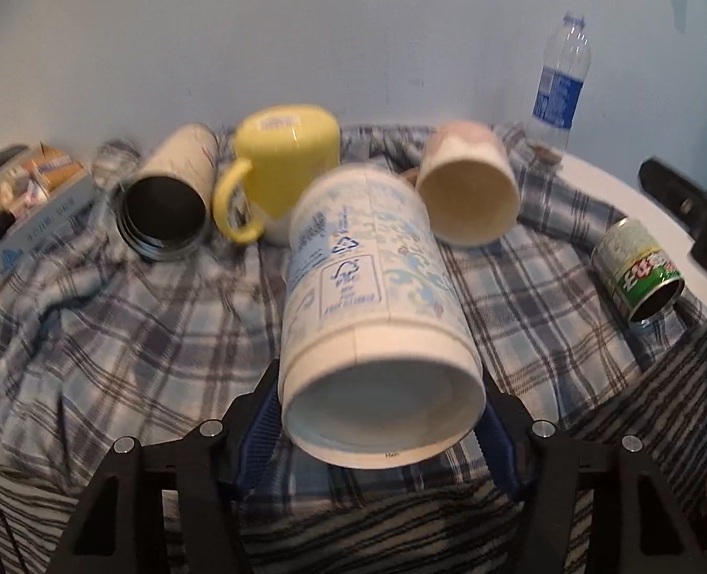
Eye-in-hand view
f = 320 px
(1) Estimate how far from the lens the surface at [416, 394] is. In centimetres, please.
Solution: I'd estimate 9.0 cm.
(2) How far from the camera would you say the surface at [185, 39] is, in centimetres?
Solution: 28.2 cm or so.
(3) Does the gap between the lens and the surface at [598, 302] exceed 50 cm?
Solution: No.
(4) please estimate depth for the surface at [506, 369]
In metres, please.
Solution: I'd estimate 0.179 m.
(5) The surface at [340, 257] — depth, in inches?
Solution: Its depth is about 3.9 in.
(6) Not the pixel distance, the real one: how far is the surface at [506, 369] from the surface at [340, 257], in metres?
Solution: They're about 0.140 m apart.
